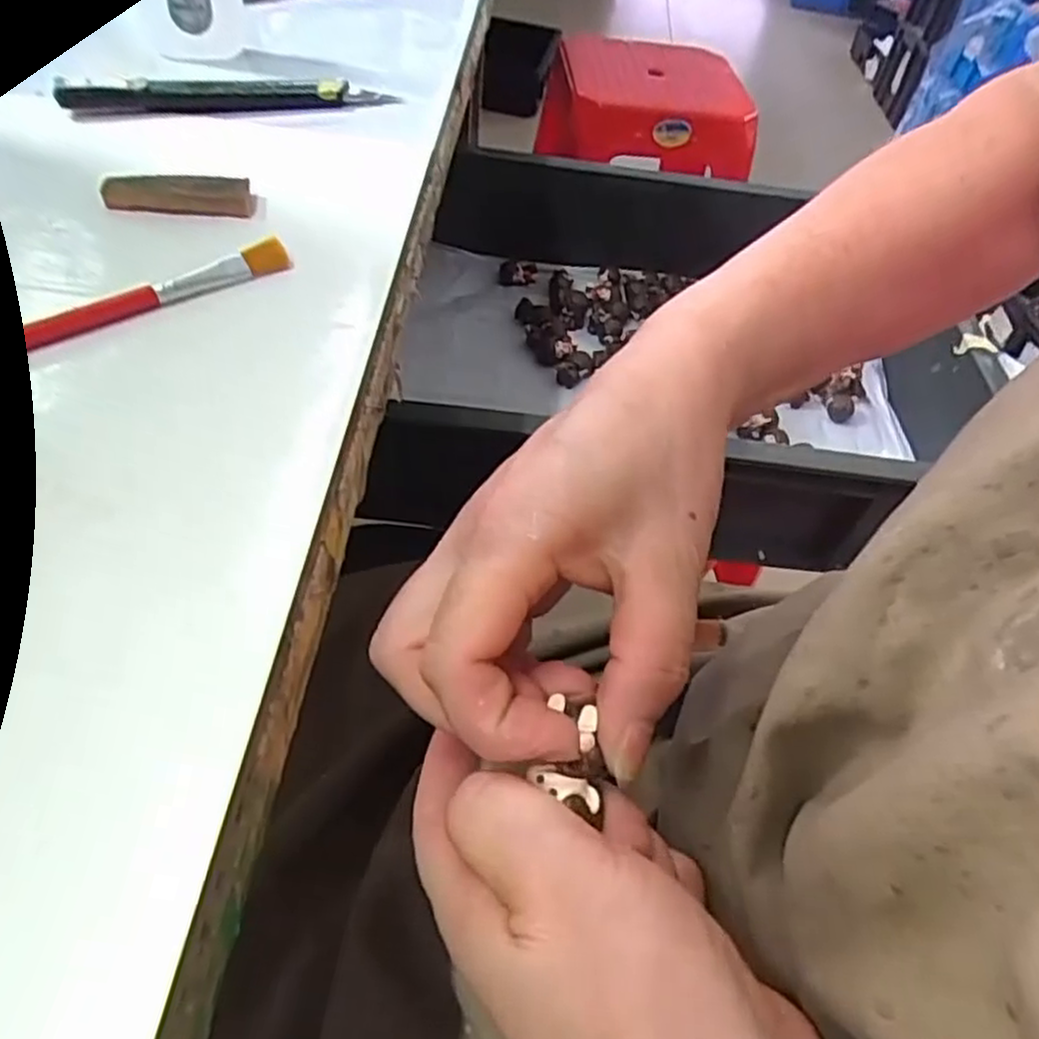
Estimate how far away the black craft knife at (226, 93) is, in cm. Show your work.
Edge pixels: (53, 97), (390, 95)
Physical size parallel to the image plane ≈ 14.7 cm
Size in pixels = √((390 - 53)² + (97 - 95)²) = 337 px
Focal length ≈ 740 px
Distance from the camera = focal length × physical size / size in pixels = 740 × 14.7 / 337 = 32.3 cm
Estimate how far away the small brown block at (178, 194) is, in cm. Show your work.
Edge pixels: (100, 191), (255, 199)
Physical size parallel to the image plane ≈ 5.6 cm
Size in pixels = √((255 - 100)² + (199 - 191)²) = 155 px
Distance from the camera = focal length × physical size / size in pixels = 740 × 5.6 / 155 = 26.7 cm
